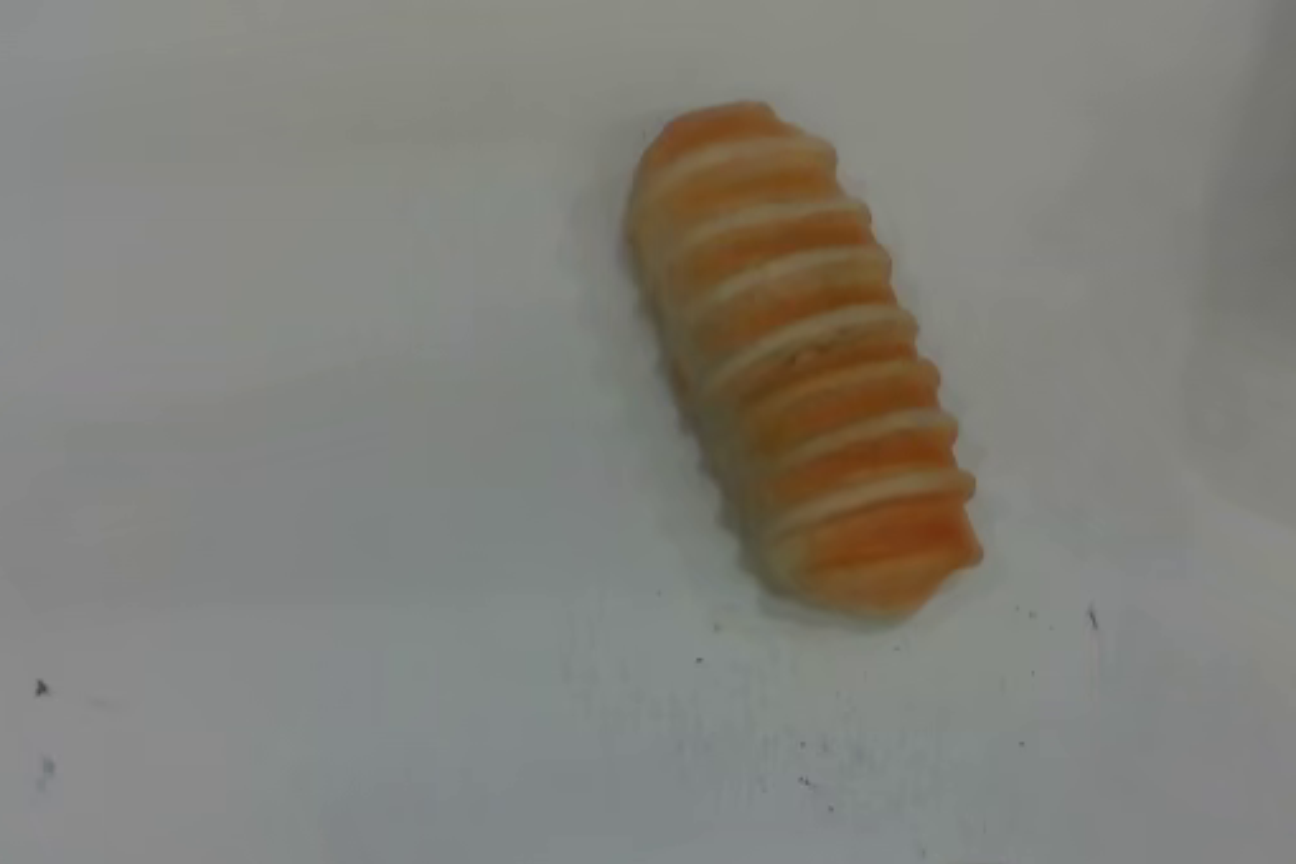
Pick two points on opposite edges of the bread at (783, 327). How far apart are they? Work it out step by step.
Actual size ≈ 14.7 cm
Endpoints: (692, 112), (906, 614)
Size in the image = sqrt((906 - 692)^2 + (614 - 112)^2) = 546 px
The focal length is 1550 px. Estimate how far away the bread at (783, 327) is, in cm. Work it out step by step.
Depth = focal length * actual size / size in the image = 1550 * 14.7 / 546 = 41.7 cm
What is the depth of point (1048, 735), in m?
0.413
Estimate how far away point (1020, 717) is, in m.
0.413
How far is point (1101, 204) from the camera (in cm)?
46.2
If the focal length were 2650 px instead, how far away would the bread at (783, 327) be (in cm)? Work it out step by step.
Depth = focal length * actual size / size in the image = 2650 * 14.7 / 546 = 71.3 cm
